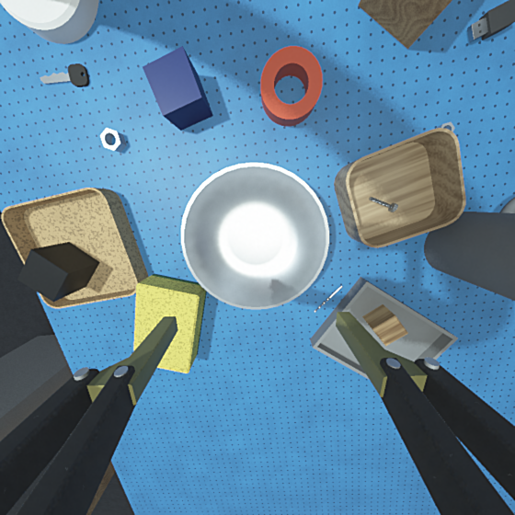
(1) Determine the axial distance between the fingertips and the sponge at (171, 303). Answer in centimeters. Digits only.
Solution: 10.6
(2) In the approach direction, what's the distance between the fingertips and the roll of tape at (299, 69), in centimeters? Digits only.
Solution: 12.6
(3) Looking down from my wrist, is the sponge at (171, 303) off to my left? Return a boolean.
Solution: True
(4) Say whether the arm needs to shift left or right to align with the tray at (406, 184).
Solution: right
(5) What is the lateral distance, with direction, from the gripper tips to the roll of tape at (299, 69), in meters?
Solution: right: 0.041
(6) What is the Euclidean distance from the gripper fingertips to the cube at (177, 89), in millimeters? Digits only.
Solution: 203
